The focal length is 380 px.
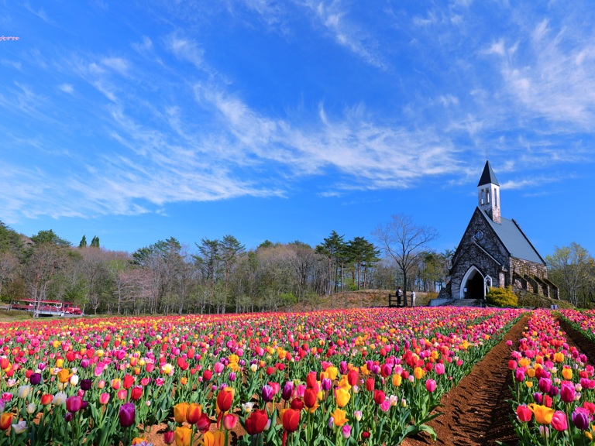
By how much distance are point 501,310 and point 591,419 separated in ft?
64.1

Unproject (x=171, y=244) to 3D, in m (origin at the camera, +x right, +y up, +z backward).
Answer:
(-17.39, -3.00, -52.40)

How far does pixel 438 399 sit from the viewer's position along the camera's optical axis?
4.17 meters

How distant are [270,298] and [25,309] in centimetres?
2364

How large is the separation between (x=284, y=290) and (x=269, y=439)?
46.0 metres

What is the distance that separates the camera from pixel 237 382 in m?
4.26

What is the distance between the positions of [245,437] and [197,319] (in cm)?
1227

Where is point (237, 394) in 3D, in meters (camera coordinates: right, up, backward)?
(-0.62, -1.76, -3.90)

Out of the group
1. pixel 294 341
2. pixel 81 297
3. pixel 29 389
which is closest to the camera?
pixel 29 389

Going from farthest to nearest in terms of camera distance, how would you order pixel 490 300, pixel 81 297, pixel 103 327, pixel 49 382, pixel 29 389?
pixel 81 297 > pixel 490 300 > pixel 103 327 > pixel 49 382 > pixel 29 389

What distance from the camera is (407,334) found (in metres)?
7.77

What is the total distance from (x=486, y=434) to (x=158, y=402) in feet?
10.4

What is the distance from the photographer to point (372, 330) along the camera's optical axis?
8.89m

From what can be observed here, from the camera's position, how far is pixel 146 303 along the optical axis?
46.7m

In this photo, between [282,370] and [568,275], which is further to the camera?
[568,275]

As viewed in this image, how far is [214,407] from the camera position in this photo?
3.40 m

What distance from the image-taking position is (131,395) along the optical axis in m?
3.19

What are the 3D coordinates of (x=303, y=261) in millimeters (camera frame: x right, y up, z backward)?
(845, -5831, -57390)

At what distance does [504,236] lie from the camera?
4210cm

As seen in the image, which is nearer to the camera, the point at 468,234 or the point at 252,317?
the point at 252,317

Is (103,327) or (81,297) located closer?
(103,327)

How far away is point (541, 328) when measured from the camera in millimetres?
8992

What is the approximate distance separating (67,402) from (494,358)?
7.95 metres
